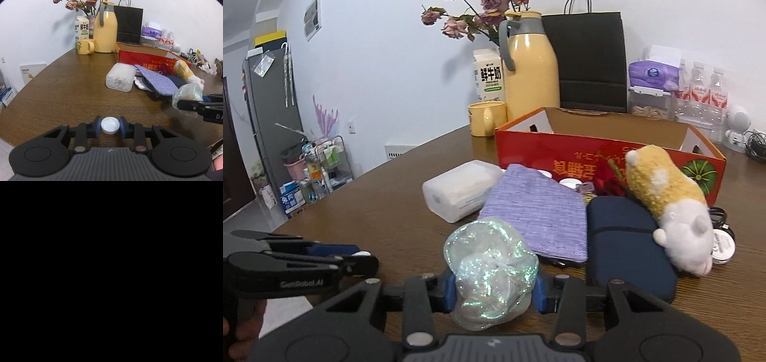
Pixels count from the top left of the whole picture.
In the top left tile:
- What is the distance between the camera and the spot at (62, 119)? Give it in millimeters.
- 169 mm
- Depth reading at the white bottle cap located at (110, 125)? Give it in millimeters.
- 152 mm
- distance the red cardboard box located at (145, 60) and the purple pouch located at (157, 81)
Give it in millimeters.
- 130 mm
- Give me the direct distance from the spot at (160, 26) to the white bottle cap located at (110, 125). Give it in millimeters.
- 875 mm
- Tell me the distance from the viewpoint to the red cardboard box located at (145, 60). Give it in millimeters.
- 339 mm
- If I'm looking through this camera, how far away is the purple pouch located at (157, 81)? Give it in millimeters.
- 241 mm
